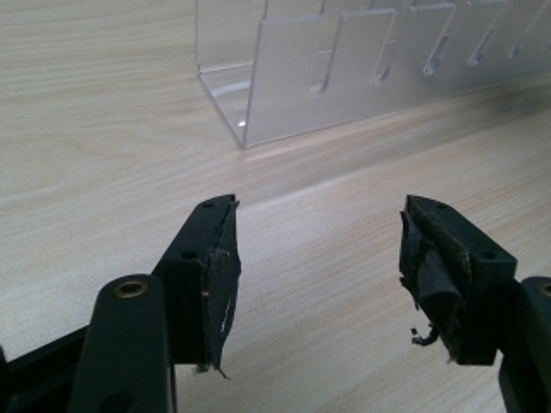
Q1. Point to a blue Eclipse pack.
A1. I can't tell, because I don't see any blue Eclipse pack.

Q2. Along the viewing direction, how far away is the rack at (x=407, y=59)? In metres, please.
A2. 0.189 metres.

